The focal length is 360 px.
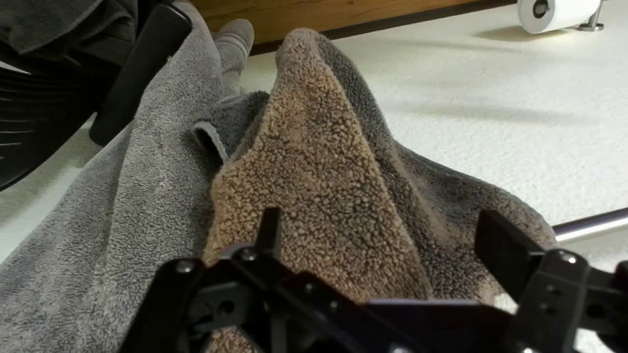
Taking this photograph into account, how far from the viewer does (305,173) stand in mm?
199

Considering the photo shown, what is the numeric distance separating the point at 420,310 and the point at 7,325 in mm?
260

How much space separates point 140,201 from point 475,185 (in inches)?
9.55

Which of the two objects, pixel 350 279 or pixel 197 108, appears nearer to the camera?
pixel 350 279

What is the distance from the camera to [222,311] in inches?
4.48

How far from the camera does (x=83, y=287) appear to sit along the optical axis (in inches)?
9.05

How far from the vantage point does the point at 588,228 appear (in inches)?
8.95

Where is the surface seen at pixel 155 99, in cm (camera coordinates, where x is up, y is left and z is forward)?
(7.9, 16.2, 36.2)

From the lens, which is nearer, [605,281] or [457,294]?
[605,281]

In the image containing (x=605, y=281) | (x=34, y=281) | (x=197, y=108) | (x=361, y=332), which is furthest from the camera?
(x=197, y=108)

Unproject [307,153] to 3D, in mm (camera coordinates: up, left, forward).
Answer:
(14, 5, 204)

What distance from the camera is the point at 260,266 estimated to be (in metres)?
0.109

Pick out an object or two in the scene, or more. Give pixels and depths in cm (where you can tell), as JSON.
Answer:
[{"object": "paper roll", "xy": [559, 17]}, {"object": "paler grey towel", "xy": [157, 162], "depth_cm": 29.0}, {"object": "bar", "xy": [596, 226], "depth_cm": 22.7}]

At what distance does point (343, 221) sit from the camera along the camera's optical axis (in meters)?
0.185

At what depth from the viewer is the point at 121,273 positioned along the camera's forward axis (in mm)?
219

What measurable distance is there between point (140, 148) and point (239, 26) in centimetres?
50.7

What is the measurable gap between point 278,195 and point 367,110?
5.55 inches

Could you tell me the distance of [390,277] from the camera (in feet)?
0.570
